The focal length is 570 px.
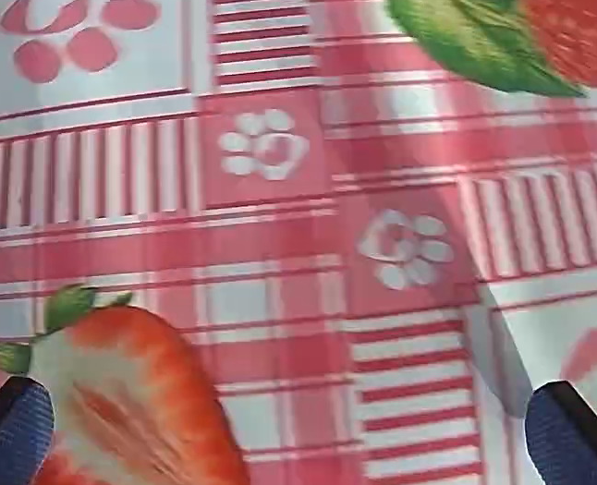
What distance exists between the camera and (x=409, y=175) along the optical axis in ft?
0.418

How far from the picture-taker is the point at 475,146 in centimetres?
12.9

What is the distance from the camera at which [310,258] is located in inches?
4.82

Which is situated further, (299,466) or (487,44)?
(487,44)

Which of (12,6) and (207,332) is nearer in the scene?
(207,332)

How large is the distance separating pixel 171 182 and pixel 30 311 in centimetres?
4.4

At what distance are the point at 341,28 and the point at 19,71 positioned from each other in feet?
0.282

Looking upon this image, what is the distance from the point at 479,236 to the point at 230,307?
57 millimetres

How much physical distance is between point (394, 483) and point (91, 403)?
0.066 meters

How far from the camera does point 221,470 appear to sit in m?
0.110

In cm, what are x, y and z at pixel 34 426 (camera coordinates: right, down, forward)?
(-4.9, 3.5, 9.5)

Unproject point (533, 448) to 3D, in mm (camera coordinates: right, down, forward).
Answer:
(48, 43, 105)

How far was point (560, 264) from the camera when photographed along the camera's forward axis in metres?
0.122

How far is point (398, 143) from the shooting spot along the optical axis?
12.9cm

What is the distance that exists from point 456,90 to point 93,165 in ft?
0.293

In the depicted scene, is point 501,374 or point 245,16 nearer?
point 501,374

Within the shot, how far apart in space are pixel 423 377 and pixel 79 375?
0.242 ft

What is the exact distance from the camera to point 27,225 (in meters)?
0.123

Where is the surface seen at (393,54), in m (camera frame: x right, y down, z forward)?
(0.024, -0.047, 0.136)

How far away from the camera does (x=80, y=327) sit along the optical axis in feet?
0.387

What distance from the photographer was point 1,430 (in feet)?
0.271
